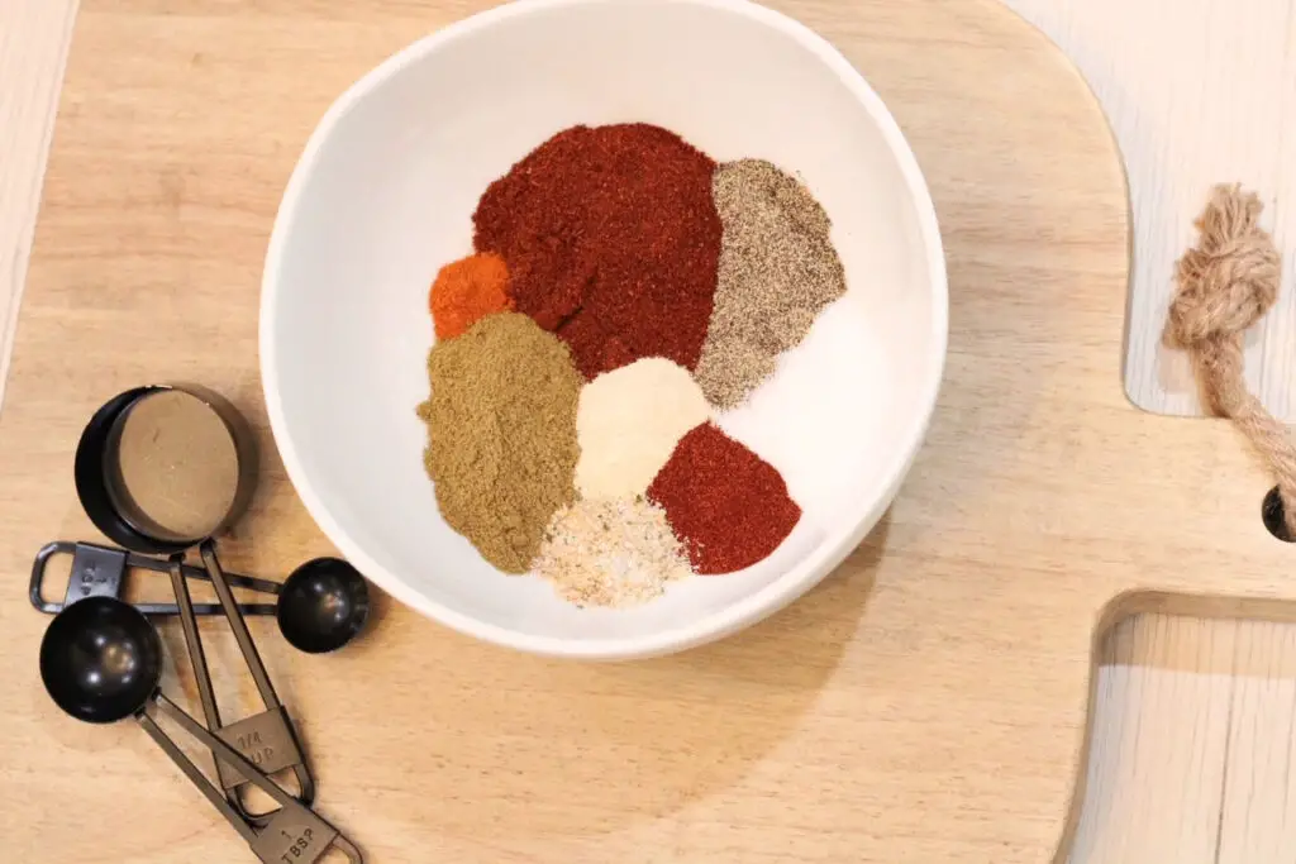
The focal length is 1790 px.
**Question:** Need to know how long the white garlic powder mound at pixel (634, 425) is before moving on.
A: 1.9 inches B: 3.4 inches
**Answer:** A: 1.9 inches

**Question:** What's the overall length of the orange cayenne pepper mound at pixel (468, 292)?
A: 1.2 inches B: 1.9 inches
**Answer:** A: 1.2 inches

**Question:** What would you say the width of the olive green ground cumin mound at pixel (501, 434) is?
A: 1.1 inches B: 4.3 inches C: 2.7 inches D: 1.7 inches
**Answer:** D: 1.7 inches

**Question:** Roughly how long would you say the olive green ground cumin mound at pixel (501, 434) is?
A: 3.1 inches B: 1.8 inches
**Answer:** A: 3.1 inches

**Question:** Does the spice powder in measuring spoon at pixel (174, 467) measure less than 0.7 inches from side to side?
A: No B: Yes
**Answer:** A: No

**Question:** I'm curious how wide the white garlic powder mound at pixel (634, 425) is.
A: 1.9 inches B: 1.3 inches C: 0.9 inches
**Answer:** B: 1.3 inches

